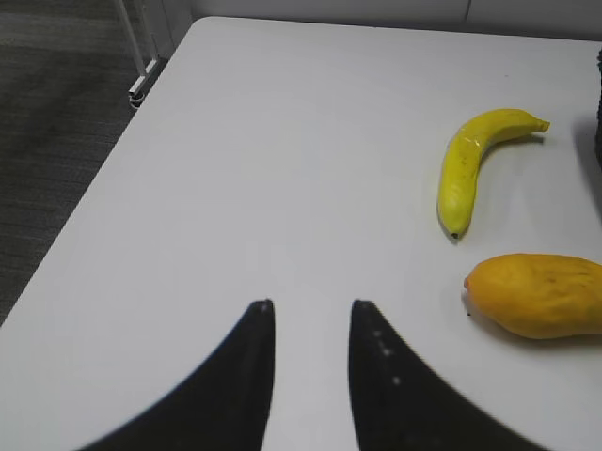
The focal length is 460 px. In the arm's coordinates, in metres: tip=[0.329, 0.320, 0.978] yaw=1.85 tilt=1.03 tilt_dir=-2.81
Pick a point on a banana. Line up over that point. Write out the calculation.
Banana: at (470, 164)
Where the gripper would land: below the picture
Gap right in the picture: about 0.127 m
Gap up in the picture: about 0.230 m
Picture right, in the arm's axes = (cos(yaw), sin(yaw)) = (cos(1.85), sin(1.85)) = (-0.276, 0.961)
Picture up, in the arm's axes = (-sin(yaw), cos(yaw)) = (-0.961, -0.276)
Move = gap right * picture right + gap up * picture up = 0.127 * (-0.276, 0.961) + 0.230 * (-0.961, -0.276) = (-0.256, 0.059) m
Goal = tip + move = (0.329, 0.320) + (-0.256, 0.059) = (0.073, 0.379) m
Length of the move = sqrt((-0.256)^2 + 0.059^2) = 0.263 m
Lined up before moving (within 0.02 m)? 0.263 >= 0.02, so no
